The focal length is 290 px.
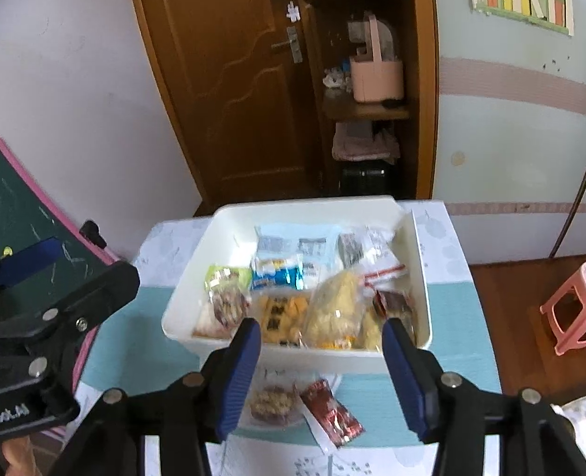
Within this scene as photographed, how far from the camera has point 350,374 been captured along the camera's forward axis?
0.307 metres

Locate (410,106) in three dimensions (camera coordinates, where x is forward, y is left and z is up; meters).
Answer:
(0.783, -0.361, 0.422)

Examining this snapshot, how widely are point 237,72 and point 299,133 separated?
1.565 feet

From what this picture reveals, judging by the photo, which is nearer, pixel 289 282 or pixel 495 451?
pixel 495 451

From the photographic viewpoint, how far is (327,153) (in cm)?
149.6

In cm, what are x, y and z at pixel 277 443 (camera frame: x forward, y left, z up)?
(26.5, 2.4, -23.3)

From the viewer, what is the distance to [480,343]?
29.0 cm

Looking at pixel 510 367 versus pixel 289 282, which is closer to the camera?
pixel 289 282

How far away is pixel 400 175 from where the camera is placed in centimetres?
112.6

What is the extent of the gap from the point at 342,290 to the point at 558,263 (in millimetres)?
1425

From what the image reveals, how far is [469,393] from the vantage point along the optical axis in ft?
0.197

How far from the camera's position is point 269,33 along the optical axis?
1.116m

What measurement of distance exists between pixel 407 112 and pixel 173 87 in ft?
4.149

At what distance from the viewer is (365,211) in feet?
1.391

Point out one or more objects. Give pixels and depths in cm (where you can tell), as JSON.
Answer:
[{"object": "brown door", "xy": [222, 68], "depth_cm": 126.4}, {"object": "table", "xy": [147, 344], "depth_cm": 40.5}, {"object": "open shelf", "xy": [362, 110], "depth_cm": 84.5}, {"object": "red packet", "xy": [332, 412], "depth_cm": 26.9}, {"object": "pink basket", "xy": [376, 77], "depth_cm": 79.9}, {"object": "clear packet", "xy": [273, 402]}]

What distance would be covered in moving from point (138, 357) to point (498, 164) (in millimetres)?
1121

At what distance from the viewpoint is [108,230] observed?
106.3 centimetres

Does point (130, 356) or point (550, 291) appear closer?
point (130, 356)
